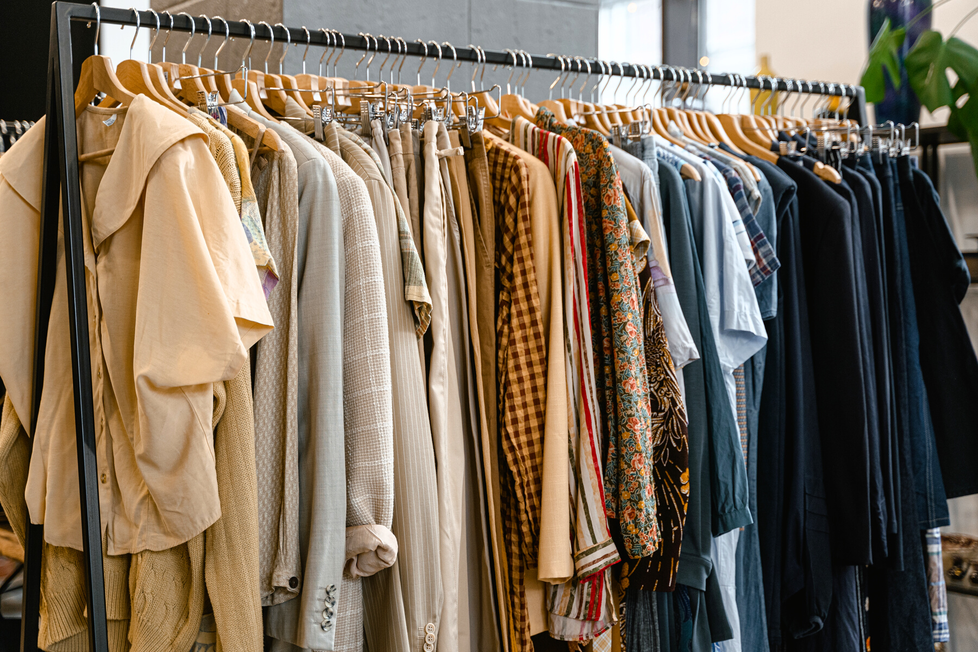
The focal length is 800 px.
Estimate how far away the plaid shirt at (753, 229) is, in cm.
155.1
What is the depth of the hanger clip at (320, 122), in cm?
128.4
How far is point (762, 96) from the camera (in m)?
2.43
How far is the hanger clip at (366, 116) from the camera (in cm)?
132.2
